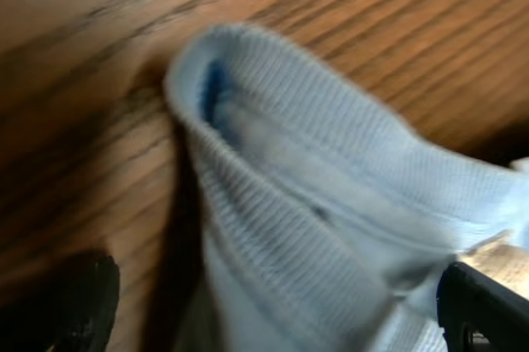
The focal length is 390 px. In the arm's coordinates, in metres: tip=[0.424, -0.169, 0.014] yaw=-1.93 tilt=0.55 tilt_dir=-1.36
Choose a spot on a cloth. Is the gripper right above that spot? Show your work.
Cloth: pixel (347, 207)
Going straight down, the gripper lands at: (265, 263)
Offset right in the image ~ 0.026 m
Offset up in the image ~ 0.012 m
Image right, in the arm's axes = (cos(yaw), sin(yaw)) = (cos(-1.93), sin(-1.93)) = (-0.352, -0.936)
Image up, in the arm's axes = (-sin(yaw), cos(yaw)) = (0.936, -0.352)
Move = offset right * image right + offset up * image up = 0.026 * (-0.352, -0.936) + 0.012 * (0.936, -0.352) = (0.002, -0.029) m
Target = tip + move = (0.424, -0.169) + (0.002, -0.029) = (0.426, -0.198) m
Length of the move = sqrt(0.002**2 + (-0.029)**2) = 0.029 m
Lined up (within 0.02 m)? 0.029 >= 0.02, so no
